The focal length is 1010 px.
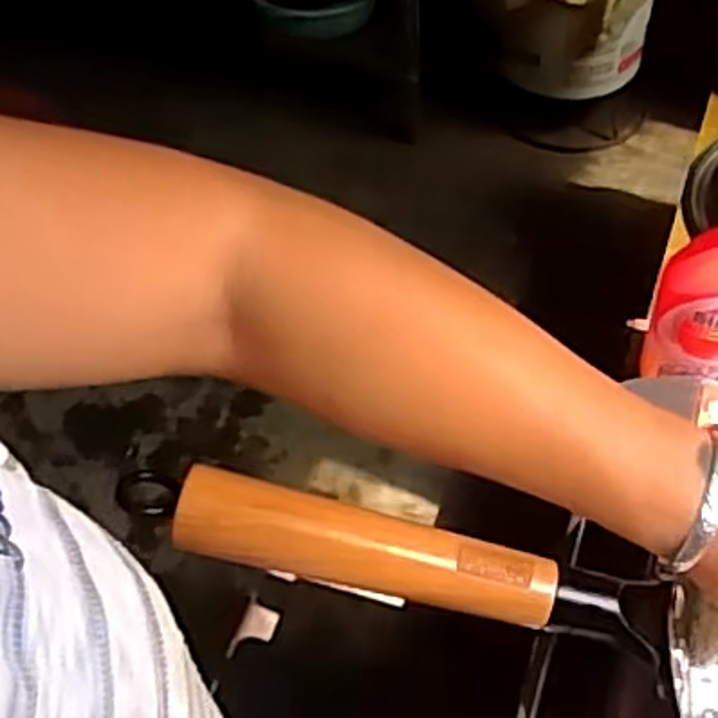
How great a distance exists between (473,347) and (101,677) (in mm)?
172

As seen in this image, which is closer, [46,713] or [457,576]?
[46,713]

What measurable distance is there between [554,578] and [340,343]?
0.131 metres

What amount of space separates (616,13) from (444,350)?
149.3 cm

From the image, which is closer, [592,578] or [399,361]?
[399,361]

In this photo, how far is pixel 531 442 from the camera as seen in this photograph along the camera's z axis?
36.2 centimetres

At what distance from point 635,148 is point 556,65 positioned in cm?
24.0

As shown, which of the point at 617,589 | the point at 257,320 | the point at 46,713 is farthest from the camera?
the point at 617,589

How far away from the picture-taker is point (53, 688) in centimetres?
23.5

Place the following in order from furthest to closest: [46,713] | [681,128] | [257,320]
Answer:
1. [681,128]
2. [257,320]
3. [46,713]

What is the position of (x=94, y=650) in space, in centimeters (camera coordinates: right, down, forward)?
(-6.4, 7.1, 24.9)

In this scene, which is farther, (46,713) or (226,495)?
(226,495)

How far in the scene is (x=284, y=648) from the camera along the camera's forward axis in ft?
4.538

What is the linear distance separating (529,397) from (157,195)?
14.6 cm

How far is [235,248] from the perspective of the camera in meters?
0.343

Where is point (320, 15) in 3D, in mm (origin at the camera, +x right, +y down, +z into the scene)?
(-70, -638, 1895)

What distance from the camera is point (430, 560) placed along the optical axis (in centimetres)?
39.5

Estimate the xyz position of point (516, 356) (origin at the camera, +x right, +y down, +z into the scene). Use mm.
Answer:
(57, -1, 364)

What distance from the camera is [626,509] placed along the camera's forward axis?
0.364 m

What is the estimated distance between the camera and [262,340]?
1.189 feet

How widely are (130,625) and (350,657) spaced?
1.164m

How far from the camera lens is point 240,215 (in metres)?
0.348

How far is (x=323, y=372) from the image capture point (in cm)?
36.5
